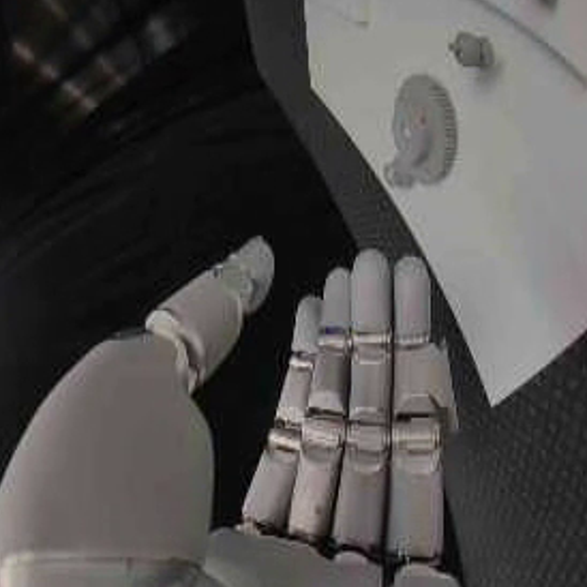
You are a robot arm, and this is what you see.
What margin of depth does the spot at (58, 166) have over the spot at (373, 67)?

1.07m.

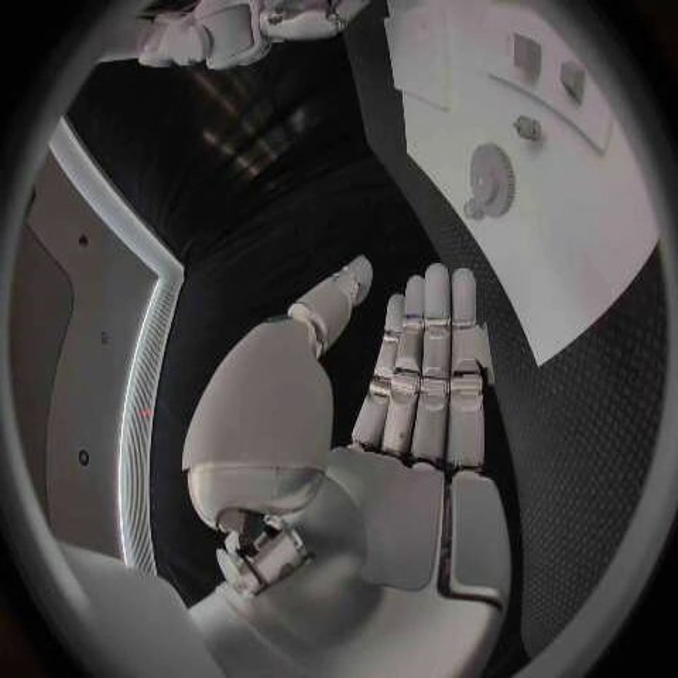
What margin of depth does the spot at (270, 181) have over the spot at (233, 168)?

0.24m.

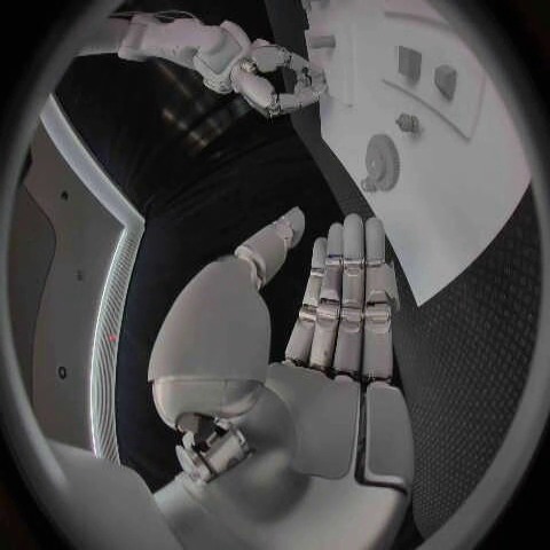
What margin of depth does the spot at (150, 190) have over the spot at (175, 120)?

0.38m.

